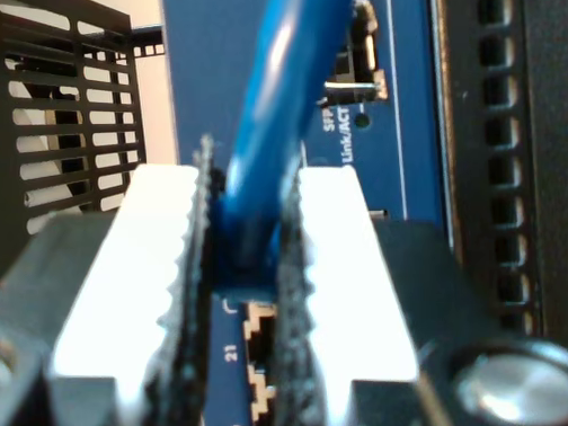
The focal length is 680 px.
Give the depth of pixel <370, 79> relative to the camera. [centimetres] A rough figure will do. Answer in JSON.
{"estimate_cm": 11}
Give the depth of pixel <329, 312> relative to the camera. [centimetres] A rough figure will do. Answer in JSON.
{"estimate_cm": 7}
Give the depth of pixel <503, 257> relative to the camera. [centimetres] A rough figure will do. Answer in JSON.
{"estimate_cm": 10}
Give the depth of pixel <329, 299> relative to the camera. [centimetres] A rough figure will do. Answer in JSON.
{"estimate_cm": 7}
